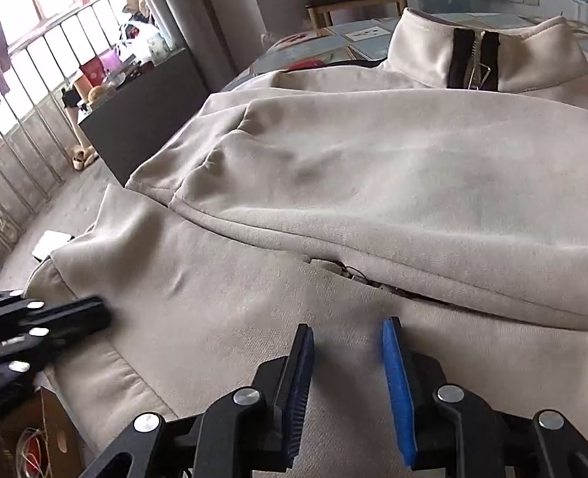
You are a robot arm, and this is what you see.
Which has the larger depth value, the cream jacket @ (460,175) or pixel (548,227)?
I'd go with the cream jacket @ (460,175).

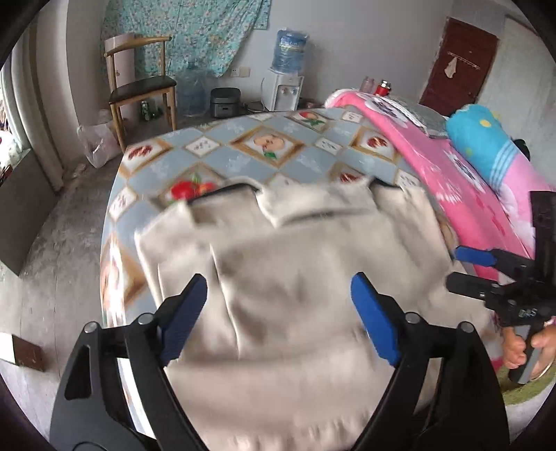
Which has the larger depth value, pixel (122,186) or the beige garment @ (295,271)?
I'd go with pixel (122,186).

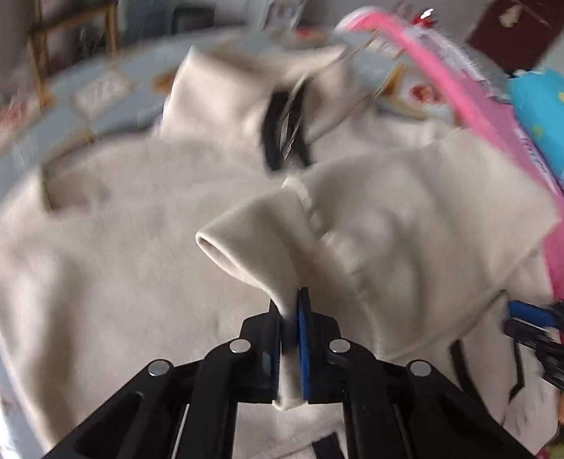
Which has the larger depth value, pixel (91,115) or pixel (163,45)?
I'd go with pixel (163,45).

